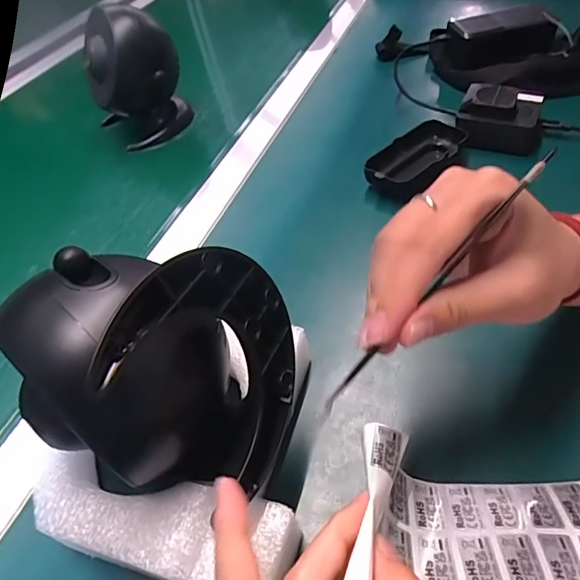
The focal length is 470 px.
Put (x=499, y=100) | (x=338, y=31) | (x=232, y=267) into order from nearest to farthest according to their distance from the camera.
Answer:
(x=232, y=267), (x=499, y=100), (x=338, y=31)

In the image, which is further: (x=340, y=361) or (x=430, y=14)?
(x=430, y=14)

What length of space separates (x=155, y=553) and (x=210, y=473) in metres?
0.04

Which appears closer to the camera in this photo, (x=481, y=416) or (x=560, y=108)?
(x=481, y=416)

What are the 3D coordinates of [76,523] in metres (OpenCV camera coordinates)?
(-0.105, 0.115, 0.246)

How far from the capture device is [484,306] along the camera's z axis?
0.606ft

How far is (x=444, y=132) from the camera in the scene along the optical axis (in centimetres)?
45.5

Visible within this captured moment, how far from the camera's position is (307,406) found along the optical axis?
311 mm

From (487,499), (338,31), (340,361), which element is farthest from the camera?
(338,31)

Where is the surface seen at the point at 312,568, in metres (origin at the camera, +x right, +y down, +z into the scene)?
(0.009, 0.108, 0.187)

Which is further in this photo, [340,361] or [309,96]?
[309,96]

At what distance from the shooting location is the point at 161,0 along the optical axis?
1131mm

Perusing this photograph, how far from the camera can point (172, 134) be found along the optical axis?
56.8 centimetres

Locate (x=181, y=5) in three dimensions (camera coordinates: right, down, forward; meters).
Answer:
(-0.260, -0.690, 1.124)

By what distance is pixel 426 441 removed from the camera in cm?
36.8

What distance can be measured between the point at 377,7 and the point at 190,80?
63.6 cm

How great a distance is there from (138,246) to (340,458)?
0.882 ft

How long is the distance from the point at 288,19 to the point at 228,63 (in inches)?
10.51

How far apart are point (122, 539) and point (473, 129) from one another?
1.431 ft

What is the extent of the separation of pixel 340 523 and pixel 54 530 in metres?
0.15

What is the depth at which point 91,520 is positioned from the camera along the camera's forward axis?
0.808 ft

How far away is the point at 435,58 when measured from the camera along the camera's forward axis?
58.2cm

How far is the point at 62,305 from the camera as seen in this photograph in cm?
20.9
